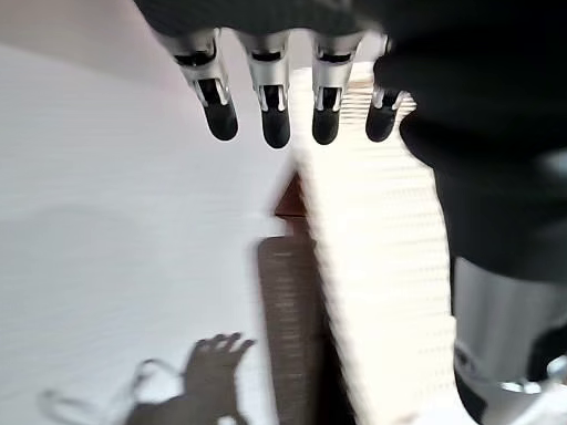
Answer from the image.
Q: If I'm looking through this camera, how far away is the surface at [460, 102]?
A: About 5.9 centimetres.
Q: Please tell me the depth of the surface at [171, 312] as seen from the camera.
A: About 52.1 centimetres.
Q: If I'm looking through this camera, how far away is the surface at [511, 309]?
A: About 7.6 centimetres.
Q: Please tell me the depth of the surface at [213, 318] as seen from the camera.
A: About 53.2 centimetres.
